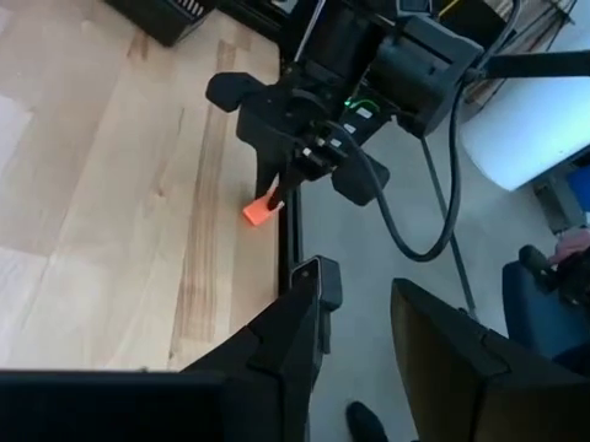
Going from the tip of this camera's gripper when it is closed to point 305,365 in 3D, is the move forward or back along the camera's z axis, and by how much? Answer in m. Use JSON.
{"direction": "back", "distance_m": 0.029}

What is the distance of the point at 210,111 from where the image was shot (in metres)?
0.464

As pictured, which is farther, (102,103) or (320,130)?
(102,103)

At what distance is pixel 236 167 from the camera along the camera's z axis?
0.441m

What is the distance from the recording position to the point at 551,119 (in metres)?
2.873

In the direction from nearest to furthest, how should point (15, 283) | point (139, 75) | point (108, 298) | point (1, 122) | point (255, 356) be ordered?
1. point (255, 356)
2. point (15, 283)
3. point (108, 298)
4. point (1, 122)
5. point (139, 75)

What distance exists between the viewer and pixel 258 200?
16.31 inches

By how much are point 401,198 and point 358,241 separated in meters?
0.573

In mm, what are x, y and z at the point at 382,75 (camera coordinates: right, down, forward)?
(68, -112, 303)

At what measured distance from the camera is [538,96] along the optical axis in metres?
2.894

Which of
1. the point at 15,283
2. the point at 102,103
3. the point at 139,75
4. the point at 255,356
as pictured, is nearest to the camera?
the point at 255,356

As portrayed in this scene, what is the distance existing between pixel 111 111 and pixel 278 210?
189 millimetres

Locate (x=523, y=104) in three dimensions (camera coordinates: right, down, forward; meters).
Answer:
(1.767, -0.900, 2.983)

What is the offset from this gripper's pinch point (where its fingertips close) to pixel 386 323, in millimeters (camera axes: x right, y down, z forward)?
(378, 421, 1575)

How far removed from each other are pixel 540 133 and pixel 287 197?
3191 millimetres

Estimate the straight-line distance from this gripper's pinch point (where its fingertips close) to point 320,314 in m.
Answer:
0.245

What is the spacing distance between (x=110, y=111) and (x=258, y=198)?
162 mm

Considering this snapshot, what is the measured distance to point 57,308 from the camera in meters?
0.276

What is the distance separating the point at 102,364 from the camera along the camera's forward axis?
274mm

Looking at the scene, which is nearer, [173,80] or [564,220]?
[173,80]

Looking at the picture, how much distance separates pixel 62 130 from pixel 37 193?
0.067 meters

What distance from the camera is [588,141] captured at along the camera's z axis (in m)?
2.908

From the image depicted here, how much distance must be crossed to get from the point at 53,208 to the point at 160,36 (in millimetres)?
257

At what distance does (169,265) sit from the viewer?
1.108 feet

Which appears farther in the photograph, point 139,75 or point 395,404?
point 395,404

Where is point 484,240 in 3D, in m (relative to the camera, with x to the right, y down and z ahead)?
(1.281, 0.129, 2.611)

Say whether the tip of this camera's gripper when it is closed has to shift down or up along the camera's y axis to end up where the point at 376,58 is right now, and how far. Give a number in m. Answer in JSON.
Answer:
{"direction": "up", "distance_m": 0.145}
